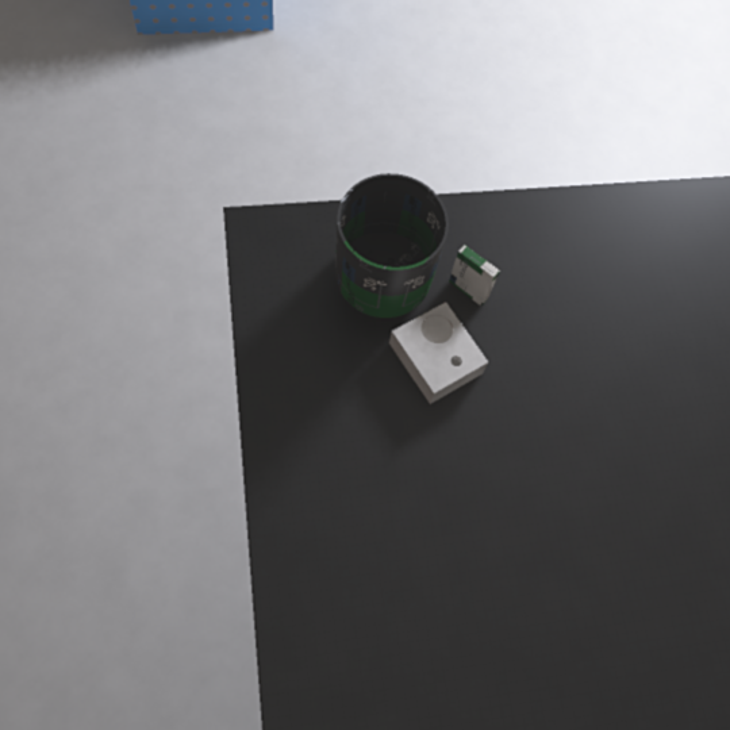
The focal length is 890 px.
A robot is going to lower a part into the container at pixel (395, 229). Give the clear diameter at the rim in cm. 13.0 centimeters.
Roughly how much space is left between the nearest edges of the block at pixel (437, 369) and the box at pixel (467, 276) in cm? 4.6 centimeters.
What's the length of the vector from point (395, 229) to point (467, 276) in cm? 12.5 centimeters.
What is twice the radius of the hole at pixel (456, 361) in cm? 1.5 centimeters.
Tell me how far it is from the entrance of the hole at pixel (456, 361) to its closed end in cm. 1.2 centimeters.
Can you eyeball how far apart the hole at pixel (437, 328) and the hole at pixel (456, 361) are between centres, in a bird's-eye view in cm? 5.0 centimeters.
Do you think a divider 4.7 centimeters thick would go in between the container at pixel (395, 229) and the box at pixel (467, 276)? Nope.
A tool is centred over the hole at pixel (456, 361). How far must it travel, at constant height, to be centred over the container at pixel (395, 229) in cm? 16.6 centimeters.
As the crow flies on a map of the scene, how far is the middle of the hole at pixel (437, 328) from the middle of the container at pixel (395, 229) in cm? 11.6 centimeters.
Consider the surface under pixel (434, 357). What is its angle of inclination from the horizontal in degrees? 0°.
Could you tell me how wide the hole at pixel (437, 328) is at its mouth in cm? 4.2 centimeters.
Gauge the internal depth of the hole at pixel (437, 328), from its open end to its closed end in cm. 0.7 centimeters.
